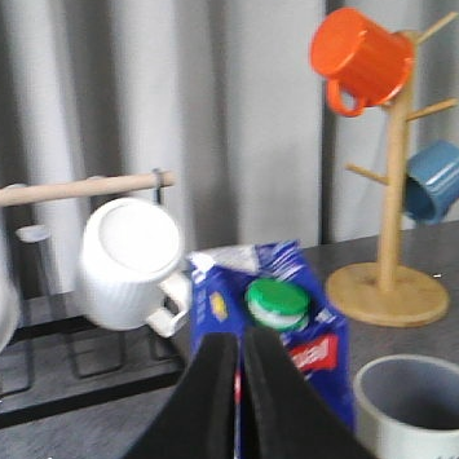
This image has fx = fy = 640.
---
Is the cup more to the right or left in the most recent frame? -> left
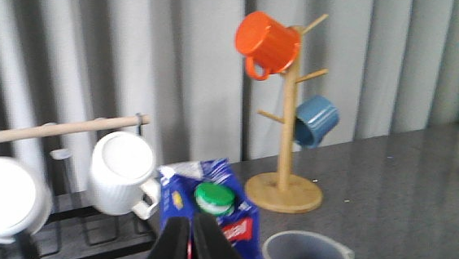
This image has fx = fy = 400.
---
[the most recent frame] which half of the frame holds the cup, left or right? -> left
